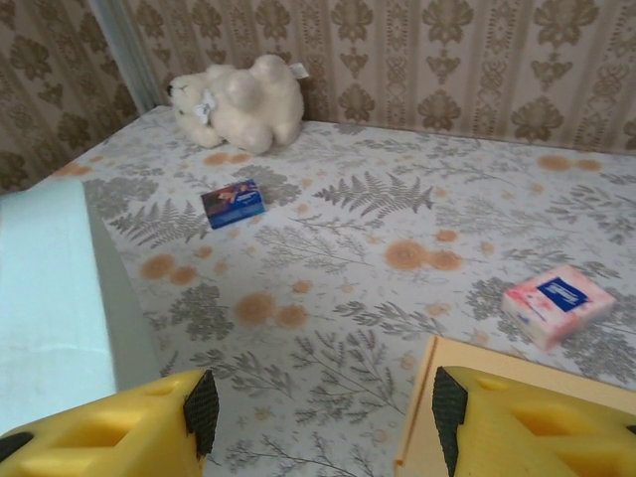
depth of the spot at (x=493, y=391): 7.6 cm.
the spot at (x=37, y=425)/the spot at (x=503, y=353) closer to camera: The spot at (x=37, y=425).
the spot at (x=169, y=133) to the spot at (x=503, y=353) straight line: 66.4 cm.
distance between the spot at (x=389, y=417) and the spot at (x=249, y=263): 22.7 cm.
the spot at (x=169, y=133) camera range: 72.8 cm.
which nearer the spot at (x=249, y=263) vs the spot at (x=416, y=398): The spot at (x=416, y=398).
